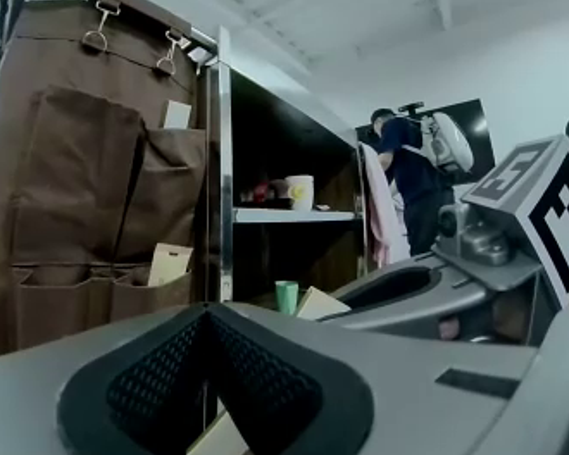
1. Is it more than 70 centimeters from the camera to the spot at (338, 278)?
Yes
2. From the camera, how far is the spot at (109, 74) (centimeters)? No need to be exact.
I'd estimate 23 centimeters.
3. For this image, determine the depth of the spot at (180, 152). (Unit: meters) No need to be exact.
Maybe 0.27 meters.
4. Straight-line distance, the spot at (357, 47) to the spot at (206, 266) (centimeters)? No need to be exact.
Looks like 401 centimeters.
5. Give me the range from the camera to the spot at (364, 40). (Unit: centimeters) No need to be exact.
The depth is 306 centimeters.
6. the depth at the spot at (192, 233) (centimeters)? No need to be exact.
It's about 35 centimeters away.
